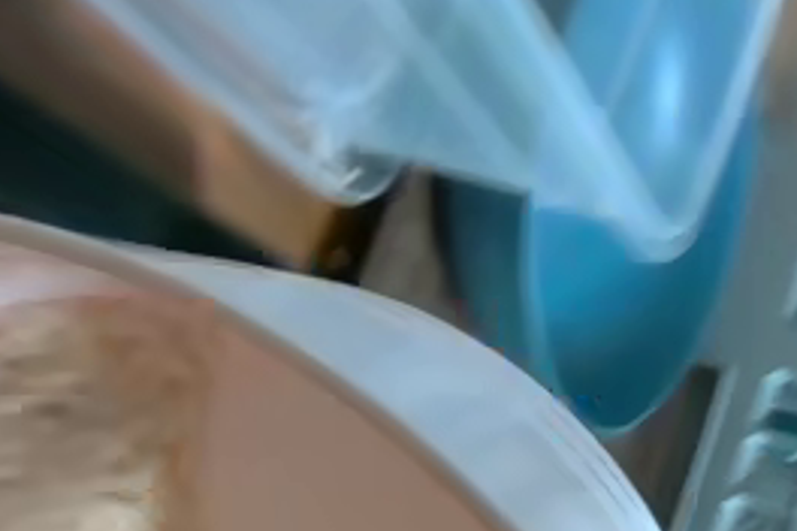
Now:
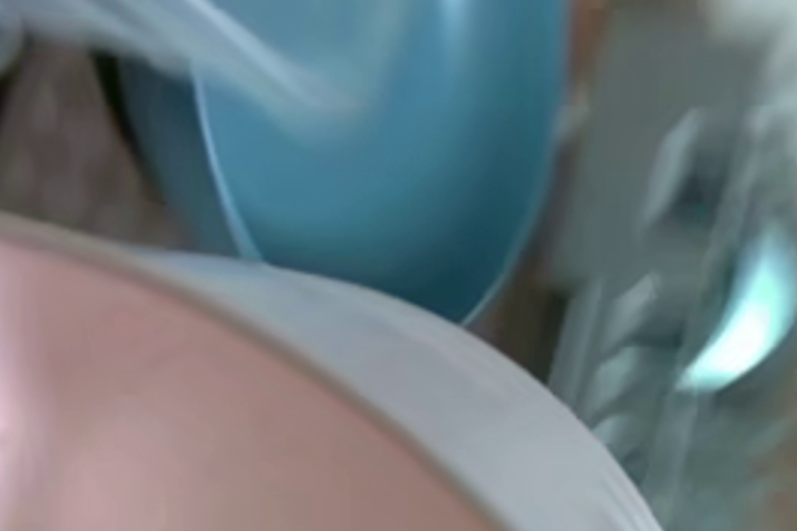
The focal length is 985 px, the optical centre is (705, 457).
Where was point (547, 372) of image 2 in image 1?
[695, 445]
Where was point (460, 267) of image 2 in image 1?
[649, 352]
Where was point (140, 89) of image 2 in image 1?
[462, 207]
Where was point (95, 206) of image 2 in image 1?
[407, 295]
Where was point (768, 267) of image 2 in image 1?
out of view
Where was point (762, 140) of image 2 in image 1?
out of view
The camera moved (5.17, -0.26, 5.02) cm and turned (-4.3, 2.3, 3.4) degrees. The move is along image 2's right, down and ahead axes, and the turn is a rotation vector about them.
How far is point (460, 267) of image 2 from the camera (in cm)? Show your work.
Match in image 1: (649, 352)
Lens distortion: small
Corrected for the turn = (649, 352) rotated by (4.3, -2.3, -3.4) degrees = (600, 281)
Shift in x = 600 − 460 = 140 px
Pixels from centre = 600 − 705 = -105 px
Depth = (focal length × move right − pixels from centre × move ahead) ÷ shift = (985 × 5.17 − (-105) × 5.02) ÷ 140 = (5092.45 − (-527.1)) ÷ 140 = 5619.55 ÷ 140 = 40.1 cm
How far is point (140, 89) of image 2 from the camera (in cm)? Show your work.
Match in image 1: (462, 207)
Lens distortion: small
Corrected for the turn = (462, 207) rotated by (4.3, -2.3, -3.4) degrees = (397, 140)
Shift in x = 397 − 140 = 257 px
Pixels from centre = 397 − 705 = -308 px
Depth = (focal length × move right − pixels from centre × move ahead) ÷ shift = (985 × 5.17 − (-308) × 5.02) ÷ 257 = (5092.45 − (-1546.16)) ÷ 257 = 6638.61 ÷ 257 = 25.8 cm
